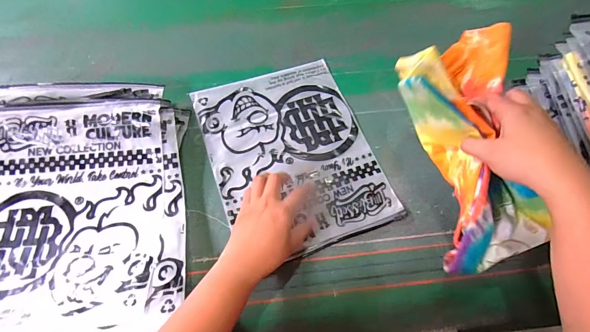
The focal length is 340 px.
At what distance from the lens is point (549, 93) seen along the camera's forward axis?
52.2 centimetres

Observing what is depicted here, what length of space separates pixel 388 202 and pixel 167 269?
32.1cm

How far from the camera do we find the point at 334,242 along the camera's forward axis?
476mm

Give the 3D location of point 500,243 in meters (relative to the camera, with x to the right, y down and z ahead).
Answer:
(0.242, 0.092, 0.395)

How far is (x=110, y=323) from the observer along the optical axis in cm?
38.4

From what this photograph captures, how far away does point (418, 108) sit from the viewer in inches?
15.23

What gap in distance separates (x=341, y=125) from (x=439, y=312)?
12.06 inches

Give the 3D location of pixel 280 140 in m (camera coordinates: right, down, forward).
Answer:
(-0.023, -0.042, 0.547)

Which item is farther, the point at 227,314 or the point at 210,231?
the point at 210,231

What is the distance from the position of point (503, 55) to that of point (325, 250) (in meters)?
0.324

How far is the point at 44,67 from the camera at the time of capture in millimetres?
627

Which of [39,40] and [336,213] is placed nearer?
[336,213]

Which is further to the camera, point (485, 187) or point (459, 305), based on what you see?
point (459, 305)

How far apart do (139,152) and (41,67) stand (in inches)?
12.62

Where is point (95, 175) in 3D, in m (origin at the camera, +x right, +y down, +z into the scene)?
(-0.294, 0.015, 0.493)

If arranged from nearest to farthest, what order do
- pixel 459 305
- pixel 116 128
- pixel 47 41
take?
1. pixel 459 305
2. pixel 116 128
3. pixel 47 41

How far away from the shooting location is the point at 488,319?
45.6 cm

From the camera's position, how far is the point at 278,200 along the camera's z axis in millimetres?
423

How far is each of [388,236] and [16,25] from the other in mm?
820

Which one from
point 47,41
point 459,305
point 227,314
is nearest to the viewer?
point 227,314

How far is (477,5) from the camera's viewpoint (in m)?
1.154

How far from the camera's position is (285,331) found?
43.1cm

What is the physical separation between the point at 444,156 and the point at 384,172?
12.9 cm
